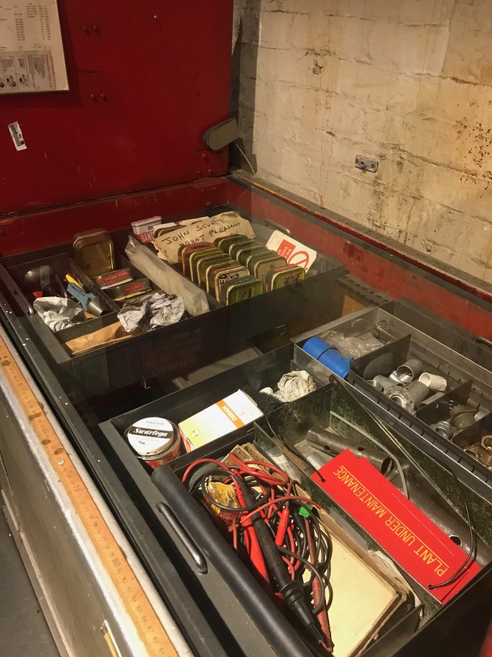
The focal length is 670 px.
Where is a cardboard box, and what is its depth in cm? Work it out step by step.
Location: (218, 419)
Endpoints: (182, 438), (254, 402)
Span in pixels = sqrt((254 - 182)**2 + (438 - 402)**2) = 80 px
Real span ~ 13.9 cm
Distance from the camera = focal length * real span / span in pixels = 670 * 13.9 / 80 = 116.4 cm
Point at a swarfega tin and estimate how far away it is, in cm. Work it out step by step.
Location: (154, 441)
Endpoints: (127, 429), (179, 452)
Span in pixels = sqrt((179 - 127)**2 + (452 - 429)**2) = 57 px
Real span ~ 9.2 cm
Distance from the camera = focal length * real span / span in pixels = 670 * 9.2 / 57 = 108.1 cm
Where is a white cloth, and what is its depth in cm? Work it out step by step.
Location: (152, 311)
Endpoints: (118, 318), (184, 304)
Span in pixels = sqrt((184 - 118)**2 + (318 - 304)**2) = 67 px
Real span ~ 13.7 cm
Distance from the camera = focal length * real span / span in pixels = 670 * 13.7 / 67 = 137.0 cm
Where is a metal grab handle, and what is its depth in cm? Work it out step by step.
Location: (184, 537)
Endpoints: (160, 502), (207, 571)
Span in pixels = sqrt((207 - 160)**2 + (571 - 502)**2) = 83 px
Real span ~ 11.6 cm
Distance from the camera = focal length * real span / span in pixels = 670 * 11.6 / 83 = 93.6 cm
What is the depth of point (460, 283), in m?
1.373
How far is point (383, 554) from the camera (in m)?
1.020
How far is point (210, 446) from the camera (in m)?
1.108
